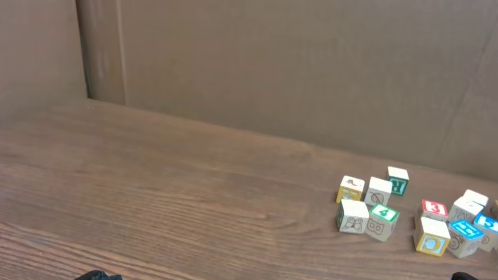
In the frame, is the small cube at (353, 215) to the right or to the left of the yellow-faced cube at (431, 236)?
left
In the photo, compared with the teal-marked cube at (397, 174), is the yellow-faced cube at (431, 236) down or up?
down
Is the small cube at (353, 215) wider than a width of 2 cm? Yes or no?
yes
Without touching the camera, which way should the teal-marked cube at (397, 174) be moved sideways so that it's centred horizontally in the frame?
left
